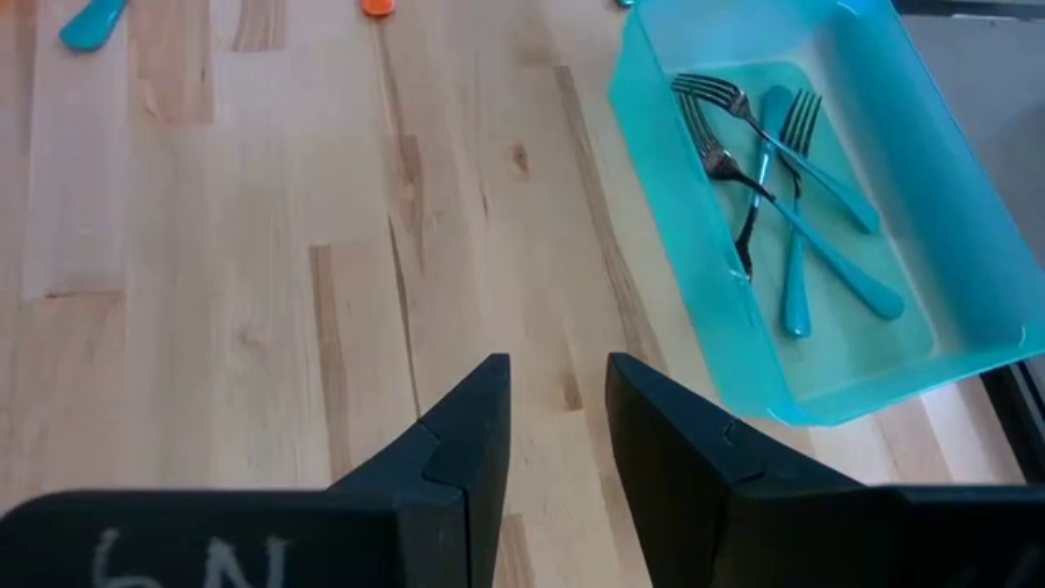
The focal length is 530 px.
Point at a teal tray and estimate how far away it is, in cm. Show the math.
Position in the image: (949, 253)
Opposite edges: (665, 241), (961, 133)
Span in pixels = sqrt((961 - 665)**2 + (241 - 133)**2) = 315 px
True span ~ 19.3 cm
Distance from the camera = focal length * true span / span in pixels = 530 * 19.3 / 315 = 32.5 cm
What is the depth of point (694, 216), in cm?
28.8
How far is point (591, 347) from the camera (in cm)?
29.8
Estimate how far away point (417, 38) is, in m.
0.339
